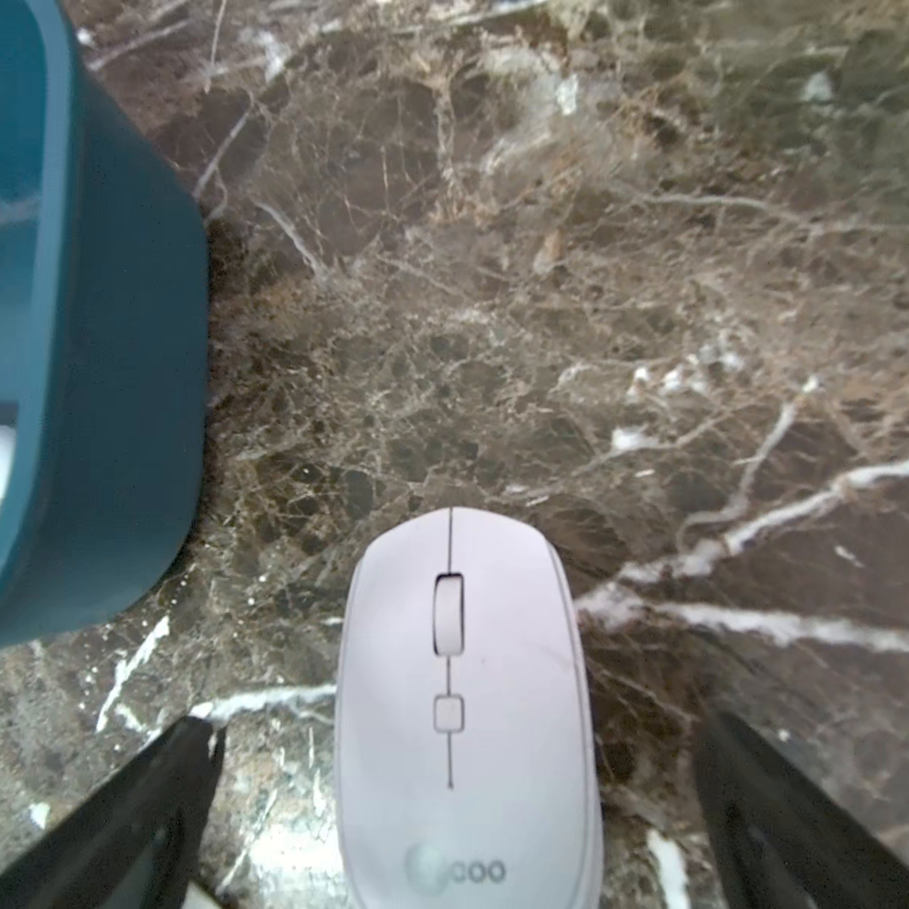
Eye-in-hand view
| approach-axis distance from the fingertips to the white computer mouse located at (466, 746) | 7 mm |
